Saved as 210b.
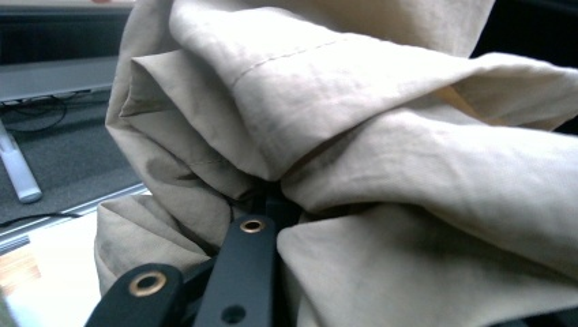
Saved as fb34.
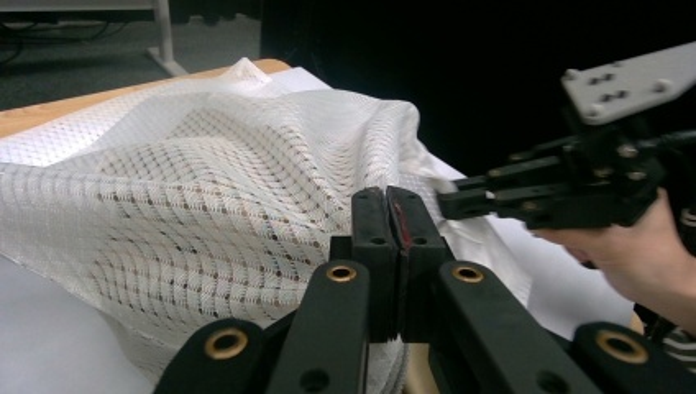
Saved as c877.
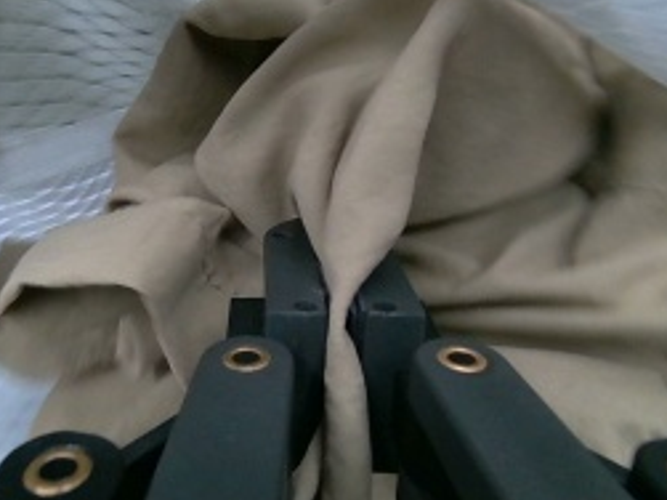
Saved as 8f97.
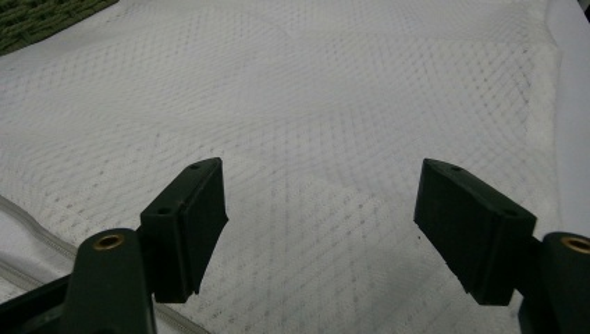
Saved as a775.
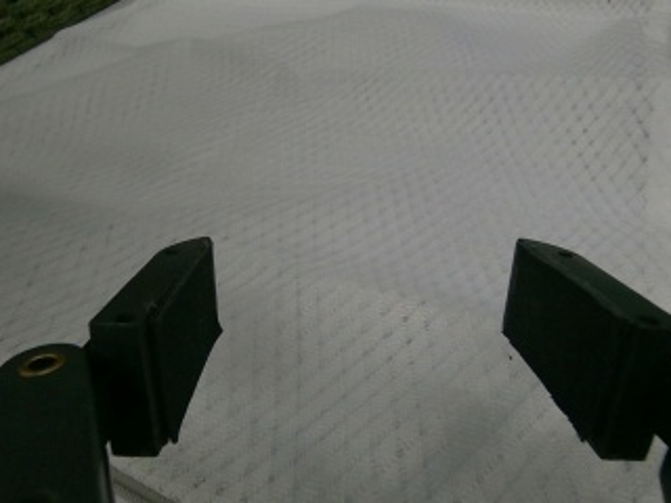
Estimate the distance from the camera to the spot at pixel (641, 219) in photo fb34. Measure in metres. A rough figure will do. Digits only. 0.2
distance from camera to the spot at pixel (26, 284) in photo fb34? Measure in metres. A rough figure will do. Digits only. 0.2
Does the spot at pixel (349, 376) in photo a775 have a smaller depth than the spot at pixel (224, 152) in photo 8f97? Yes.
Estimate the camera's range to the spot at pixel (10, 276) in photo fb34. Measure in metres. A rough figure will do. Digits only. 0.2
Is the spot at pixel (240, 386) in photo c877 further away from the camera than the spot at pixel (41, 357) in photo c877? No.
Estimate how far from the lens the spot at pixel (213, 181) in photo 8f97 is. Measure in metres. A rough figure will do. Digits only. 0.1
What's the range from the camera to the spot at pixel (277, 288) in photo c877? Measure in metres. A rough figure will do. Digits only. 0.1
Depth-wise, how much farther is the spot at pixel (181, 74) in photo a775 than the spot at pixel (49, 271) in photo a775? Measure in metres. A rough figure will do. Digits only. 0.1
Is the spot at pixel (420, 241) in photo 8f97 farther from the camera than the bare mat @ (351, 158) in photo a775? No.
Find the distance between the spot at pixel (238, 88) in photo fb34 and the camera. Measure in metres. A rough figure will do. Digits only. 0.4
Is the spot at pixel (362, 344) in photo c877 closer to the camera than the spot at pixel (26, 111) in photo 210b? Yes.
